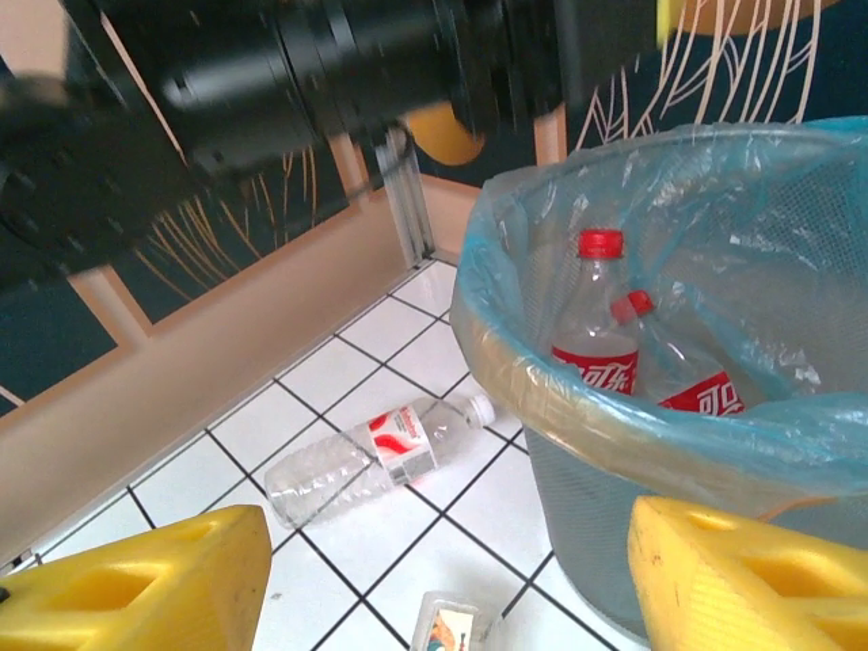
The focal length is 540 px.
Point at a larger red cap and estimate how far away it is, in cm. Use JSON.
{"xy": [598, 243], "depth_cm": 36.6}
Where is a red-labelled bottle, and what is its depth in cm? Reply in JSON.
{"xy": [594, 342], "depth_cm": 38.6}
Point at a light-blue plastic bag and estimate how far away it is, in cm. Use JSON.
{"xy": [742, 217], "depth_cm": 36.7}
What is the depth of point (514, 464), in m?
0.521
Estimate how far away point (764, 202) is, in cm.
35.3
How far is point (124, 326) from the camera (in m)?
0.609
